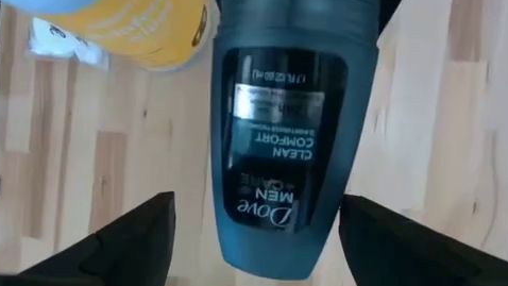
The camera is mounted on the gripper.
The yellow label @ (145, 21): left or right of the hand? left
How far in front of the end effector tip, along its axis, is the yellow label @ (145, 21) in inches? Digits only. 6.3
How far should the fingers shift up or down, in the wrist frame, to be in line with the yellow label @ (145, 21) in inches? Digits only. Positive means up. 2.1
